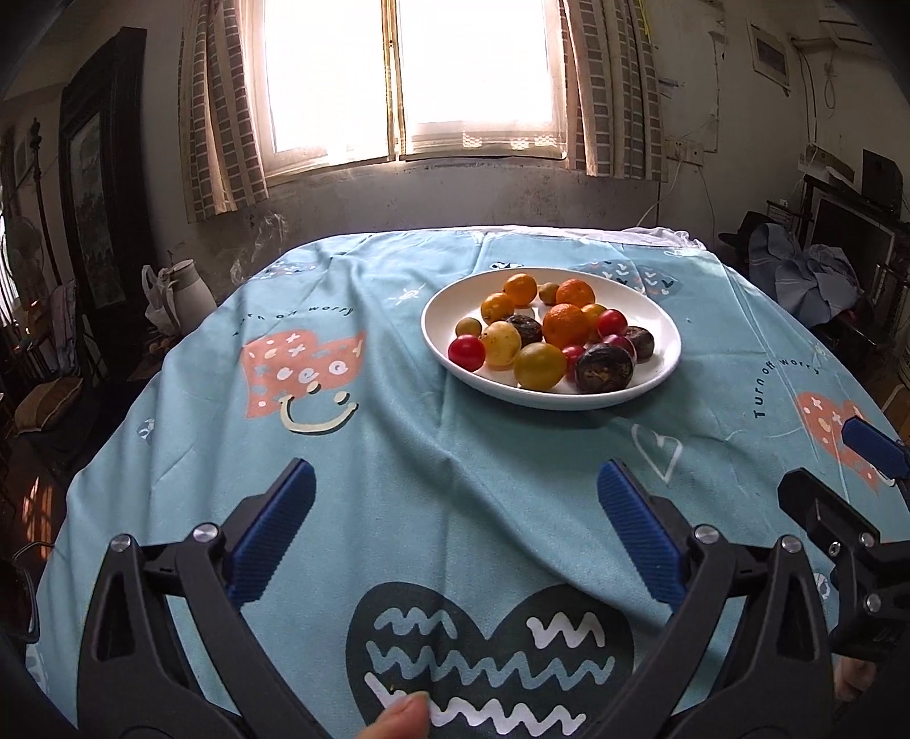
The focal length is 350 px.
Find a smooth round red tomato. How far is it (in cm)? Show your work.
Position in the image: (469, 352)
Edges: (451, 343), (484, 360)
Size in the image = sqrt((484 - 451)**2 + (360 - 343)**2) = 37 px
Physical size ~ 3.1 cm
Depth = focal length * physical size / size in the image = 350 * 3.1 / 37 = 29.3 cm
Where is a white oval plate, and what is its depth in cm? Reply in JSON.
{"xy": [456, 301], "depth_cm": 38.3}
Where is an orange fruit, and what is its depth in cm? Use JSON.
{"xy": [567, 327], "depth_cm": 29.6}
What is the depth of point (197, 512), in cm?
17.9
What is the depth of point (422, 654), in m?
0.128
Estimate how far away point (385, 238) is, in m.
0.670
